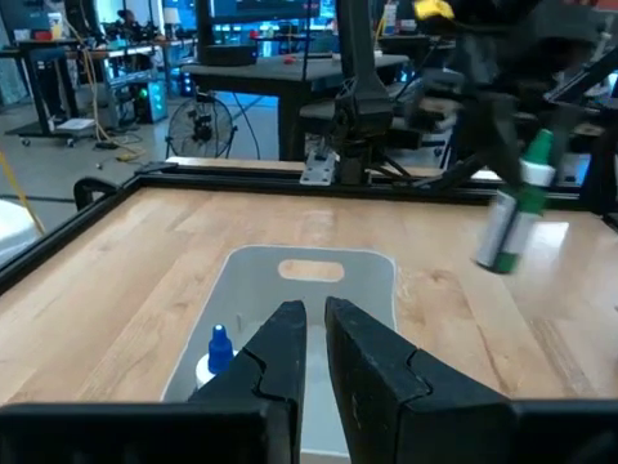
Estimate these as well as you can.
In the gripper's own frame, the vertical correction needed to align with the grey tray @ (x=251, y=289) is 11.7 cm down.
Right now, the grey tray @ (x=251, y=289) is 27.1 cm from the gripper tips.
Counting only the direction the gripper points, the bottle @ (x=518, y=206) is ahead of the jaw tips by 21.9 cm.
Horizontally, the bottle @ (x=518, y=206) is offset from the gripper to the right.
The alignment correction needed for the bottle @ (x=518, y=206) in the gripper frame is 18.1 cm right and 3.3 cm down.
